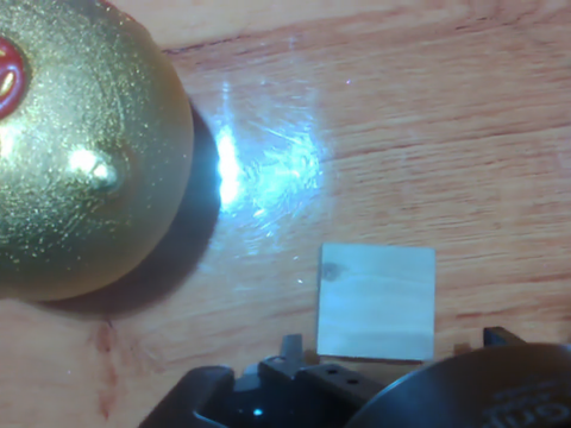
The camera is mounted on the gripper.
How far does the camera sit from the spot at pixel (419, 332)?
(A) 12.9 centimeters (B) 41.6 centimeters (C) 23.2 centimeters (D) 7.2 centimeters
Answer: (C)
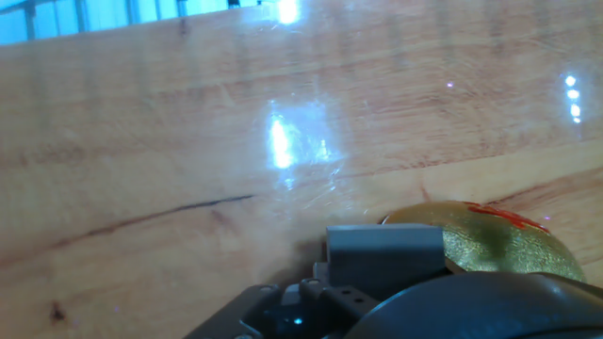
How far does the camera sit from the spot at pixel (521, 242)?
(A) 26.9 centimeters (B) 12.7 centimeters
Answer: (A)
